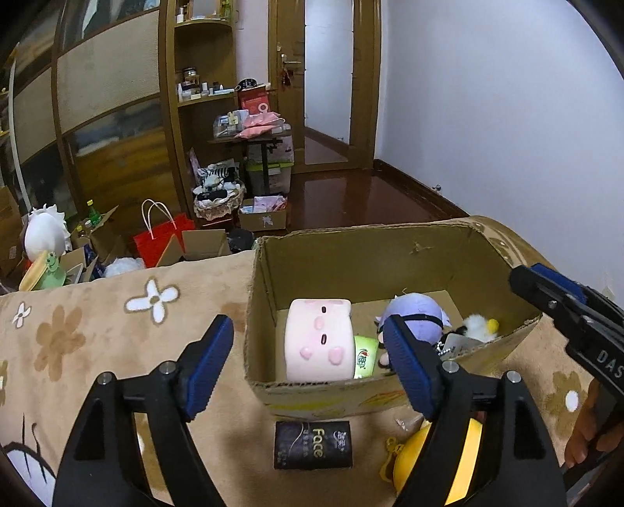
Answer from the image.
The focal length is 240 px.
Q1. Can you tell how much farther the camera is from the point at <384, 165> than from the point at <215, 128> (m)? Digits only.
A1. 0.93

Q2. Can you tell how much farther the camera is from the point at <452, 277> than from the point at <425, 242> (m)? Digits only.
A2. 0.04

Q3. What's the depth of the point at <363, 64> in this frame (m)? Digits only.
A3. 1.46

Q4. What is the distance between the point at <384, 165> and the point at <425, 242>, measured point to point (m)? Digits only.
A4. 1.97

